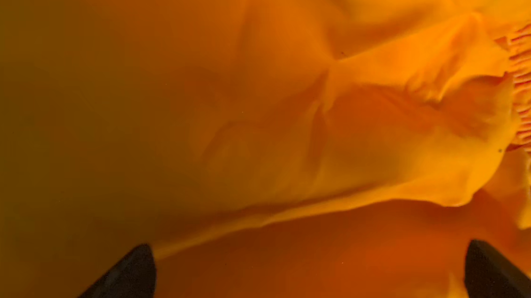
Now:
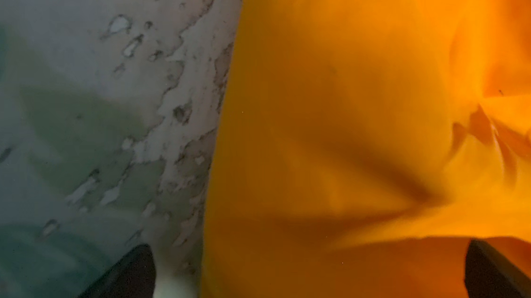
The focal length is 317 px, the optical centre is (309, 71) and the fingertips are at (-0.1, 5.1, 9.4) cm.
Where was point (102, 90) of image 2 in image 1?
out of view
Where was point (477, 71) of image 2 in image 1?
[311, 37]
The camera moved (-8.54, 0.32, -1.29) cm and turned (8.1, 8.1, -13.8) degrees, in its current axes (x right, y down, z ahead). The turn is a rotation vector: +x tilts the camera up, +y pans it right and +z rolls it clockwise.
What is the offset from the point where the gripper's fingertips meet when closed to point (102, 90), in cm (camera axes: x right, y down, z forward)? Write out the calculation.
In image 1: out of view, so can't triangulate
Estimated depth ≈ 8.6 cm
Right of the camera = (x - centre x) · depth / focal length = (102 - 309) · 8.6 / 317 = -5.6 cm
Down from the camera = (y - centre y) · depth / focal length = (90 - 71) · 8.6 / 317 = 0.5 cm
Offset = (right, down, depth) - fingertips = (-5.6, 0.5, 8.6) - (-0.1, 5.1, 9.4) = (-5.5, -4.6, -0.8) cm
Would closing now pinch that exact spot? no
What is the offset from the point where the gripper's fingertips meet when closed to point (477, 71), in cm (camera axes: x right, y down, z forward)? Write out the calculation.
In image 1: (311, 37)
Lens distortion: small
Without the rotation = (311, 37) rotated by (-8.1, -8.1, 13.8) degrees = (269, 78)
Shift in x = 269 - 477 = -208 px
Pixels from centre = 269 - 309 = -40 px
Depth = (focal length · move right - pixels from centre · move ahead) / shift = (317 · (-8.54) - (-40) · (-1.29)) / (-208) = (-2707.18 - 51.6) / (-208) = -2758.78 / (-208) = 13.3 cm
Right of the camera = (x - centre x) · depth / focal length = (477 - 309) · 13.3 / 317 = 7.0 cm
Down from the camera = (y - centre y) · depth / focal length = (71 - 71) · 13.3 / 317 = 0.0 cm
Offset = (right, down, depth) - fingertips = (7.0, 0.0, 13.3) - (-0.1, 5.1, 9.4) = (7.1, -5.1, 3.9) cm
Would closing now pinch that exact spot? no
